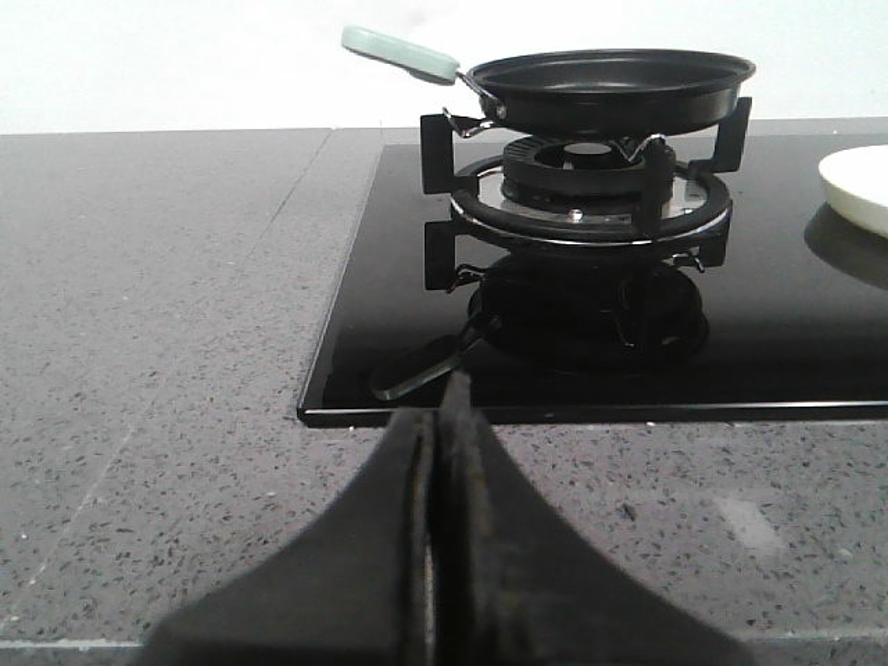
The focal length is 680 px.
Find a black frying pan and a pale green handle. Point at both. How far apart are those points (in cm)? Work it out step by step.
Black frying pan: pixel (686, 93), depth ≈ 34.4 cm
Pale green handle: pixel (430, 65), depth ≈ 36.7 cm
Gap in the image plane ≈ 13.1 cm
Depth gap = 36.7 - 34.4 = 2.3 cm
Straight-line distance = √(gap in the image plane² + depth gap²) = √(13.1² + 2.3²) = 13.3 cm
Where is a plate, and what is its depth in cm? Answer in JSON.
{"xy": [858, 165], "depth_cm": 46.3}
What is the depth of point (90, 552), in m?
0.196
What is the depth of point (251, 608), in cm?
5.5
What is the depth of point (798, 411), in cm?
24.7
